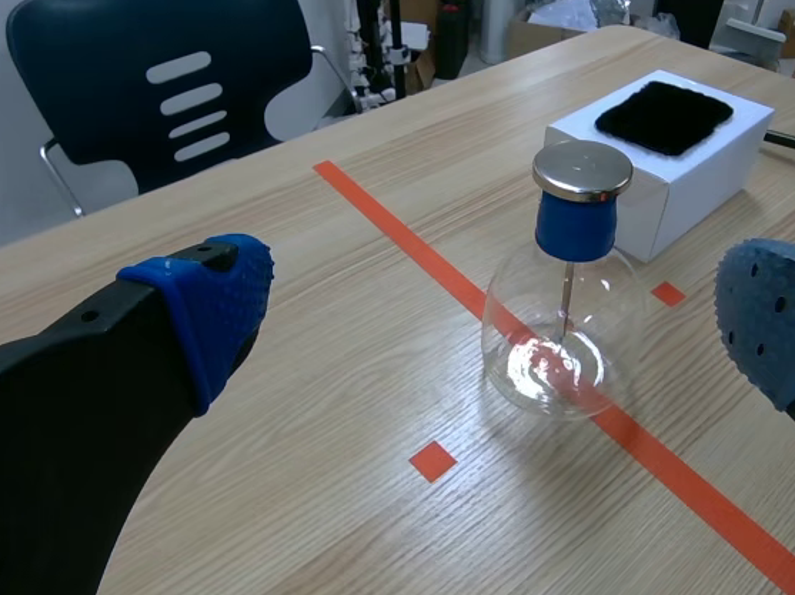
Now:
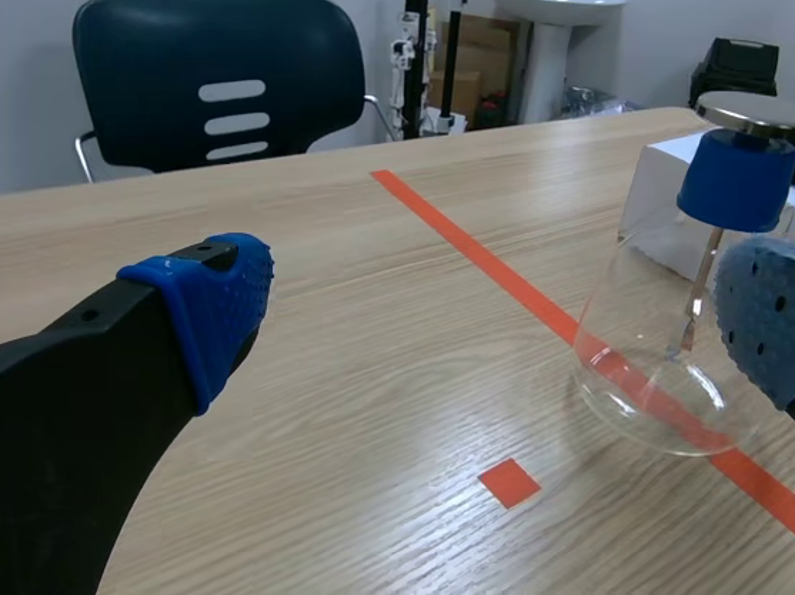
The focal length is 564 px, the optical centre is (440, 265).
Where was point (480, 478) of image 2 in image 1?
[410, 461]
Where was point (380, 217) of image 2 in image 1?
[325, 218]
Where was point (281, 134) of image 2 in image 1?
[237, 100]
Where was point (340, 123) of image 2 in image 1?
[293, 78]
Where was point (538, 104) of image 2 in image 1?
[501, 0]
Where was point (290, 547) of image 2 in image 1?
[273, 535]
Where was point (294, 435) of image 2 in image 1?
[268, 446]
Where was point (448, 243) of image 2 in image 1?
[386, 236]
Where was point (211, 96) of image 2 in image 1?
[160, 77]
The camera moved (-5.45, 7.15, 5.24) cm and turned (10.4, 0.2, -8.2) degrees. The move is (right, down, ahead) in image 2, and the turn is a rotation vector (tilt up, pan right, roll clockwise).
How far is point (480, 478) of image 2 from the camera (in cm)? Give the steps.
In image 1: (410, 461)
Lens distortion: small
Without the rotation = (410, 461) rotated by (-10.4, -0.2, 8.2) degrees = (368, 577)
Parallax in x = 368 - 480 = -112 px
Pixels from centre = 368 - 440 = -72 px
Depth = (focal length × move right - pixels from centre × move ahead) / parallax = (564 × (-5.45) - (-72) × 5.24) / (-112) = (-3073.8 - (-377.28)) / (-112) = -2696.52 / (-112) = 24.1 cm
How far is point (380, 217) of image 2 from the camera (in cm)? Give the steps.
In image 1: (325, 218)
Lens distortion: small
Without the rotation = (325, 218) rotated by (-10.4, -0.2, 8.2) degrees = (324, 304)
Parallax in y = 304 - 217 = 87 px
Pixels from centre = 304 - 265 = 39 px
Depth = (focal length × move down - pixels from centre × move ahead) / parallax = (564 × 7.15 - 39 × 5.24) / 87 = (4032.6 - 204.36) / 87 = 3828.24 / 87 = 44.0 cm
